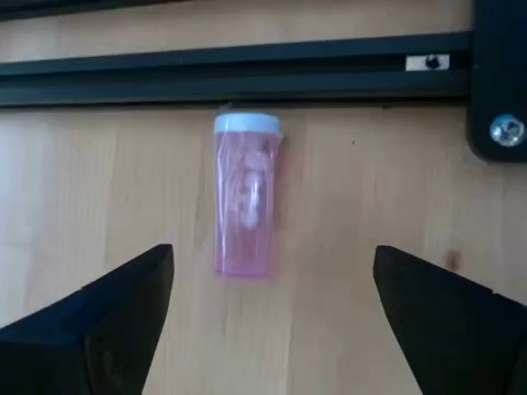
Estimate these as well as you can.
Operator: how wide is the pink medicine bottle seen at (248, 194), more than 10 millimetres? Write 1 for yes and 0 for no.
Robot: 1
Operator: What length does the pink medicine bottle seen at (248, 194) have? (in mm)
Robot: Probably 68 millimetres.
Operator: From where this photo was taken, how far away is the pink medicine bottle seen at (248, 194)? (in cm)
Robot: Roughly 14.8 centimetres from the viewpoint.
